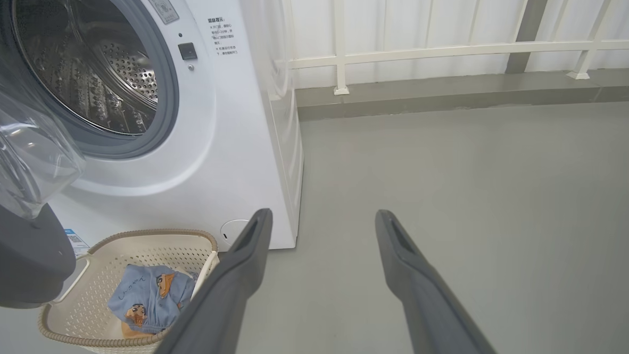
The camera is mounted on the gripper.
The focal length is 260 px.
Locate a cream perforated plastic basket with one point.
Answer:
<83, 308>
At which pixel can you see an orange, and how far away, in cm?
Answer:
No orange in view
